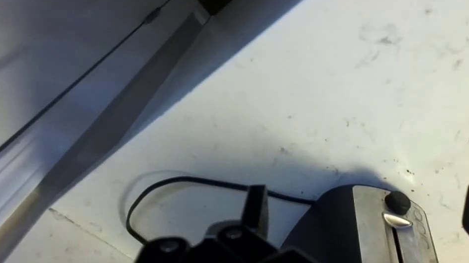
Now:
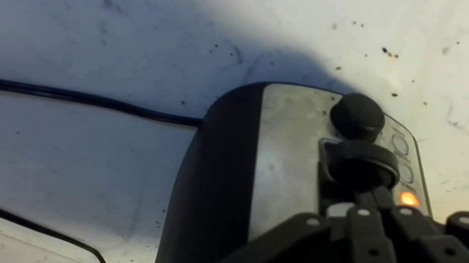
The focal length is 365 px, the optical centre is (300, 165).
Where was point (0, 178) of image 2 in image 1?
[177, 232]
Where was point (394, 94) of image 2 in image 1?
[412, 190]
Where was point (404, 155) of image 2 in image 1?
[420, 220]
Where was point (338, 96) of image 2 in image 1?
[388, 191]
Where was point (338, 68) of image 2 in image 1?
[385, 178]
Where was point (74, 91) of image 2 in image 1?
[248, 186]
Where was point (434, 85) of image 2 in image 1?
[432, 186]
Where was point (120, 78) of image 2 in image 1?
[274, 180]
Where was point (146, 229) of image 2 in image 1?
out of view
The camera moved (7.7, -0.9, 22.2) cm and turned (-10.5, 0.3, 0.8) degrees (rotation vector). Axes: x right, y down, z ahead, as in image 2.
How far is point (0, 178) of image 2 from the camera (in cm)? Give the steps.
Match in image 1: (177, 232)
Lens distortion: small
With the camera's turn undone = (177, 232) rotated by (10.5, -0.3, -0.8) degrees = (177, 166)
Parallax in x = 177 − 0 = 177 px
Pixels from centre = 177 − 300 = -123 px
Depth = (focal length × move right − pixels from centre × move ahead) / parallax = (365 × 7.7 − (-123) × 22.2) / 177 = (2810.5 − (-2730.6)) / 177 = 5541.1 / 177 = 31.3 cm
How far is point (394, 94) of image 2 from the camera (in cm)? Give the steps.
Match in image 1: (412, 190)
Lens distortion: small
With the camera's turn undone = (412, 190) rotated by (10.5, -0.3, -0.8) degrees = (410, 121)
Parallax in y = 121 − 94 = 27 px
Pixels from centre = 121 − 165 = -44 px
Depth = (focal length × move down − pixels from centre × move ahead) / parallax = (365 × (-0.9) − (-44) × 22.2) / 27 = (-328.5 − (-976.8)) / 27 = 648.3 / 27 = 24.0 cm
